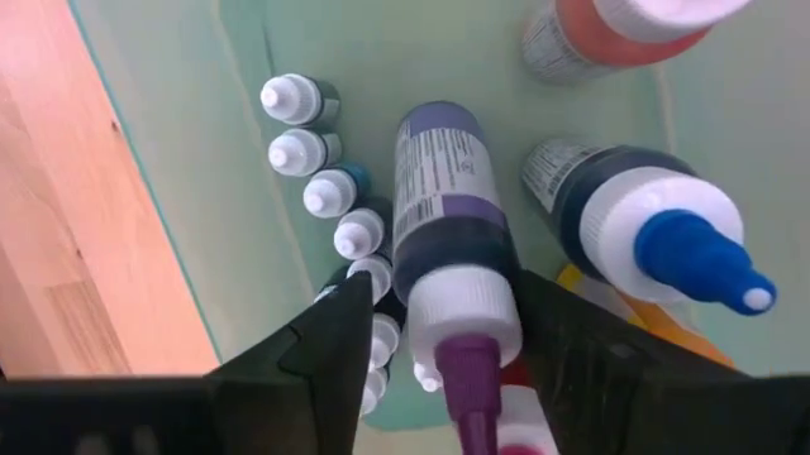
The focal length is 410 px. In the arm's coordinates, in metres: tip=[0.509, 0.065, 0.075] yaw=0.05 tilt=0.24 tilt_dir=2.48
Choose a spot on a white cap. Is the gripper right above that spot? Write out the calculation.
White cap: pixel (462, 298)
Spot straight below the gripper: (442, 298)
Error right in the image ≈ 0.005 m
Error up in the image ≈ 0.008 m
Image right, in the arm's axes = (cos(yaw), sin(yaw)) = (cos(0.05), sin(0.05)) = (0.999, 0.050)
Image up, in the arm's axes = (-sin(yaw), cos(yaw)) = (-0.050, 0.999)
Move = error right · image right + error up · image up = 0.005 · (0.999, 0.050) + 0.008 · (-0.050, 0.999) = (0.005, 0.008) m
Target = tip + move = (0.509, 0.065) + (0.005, 0.008) = (0.514, 0.073) m
Length of the move = √(0.005² + 0.008²) = 0.009 m
Lined up (within 0.02 m)? 0.009 < 0.02, so yes
